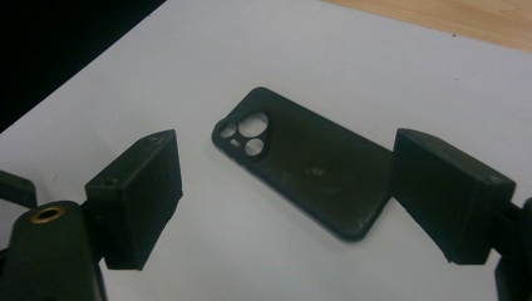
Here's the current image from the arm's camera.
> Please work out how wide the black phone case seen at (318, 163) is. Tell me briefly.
Around 7.5cm, I'd say.
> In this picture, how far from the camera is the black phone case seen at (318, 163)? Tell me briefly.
Roughly 22.1cm from the viewpoint.
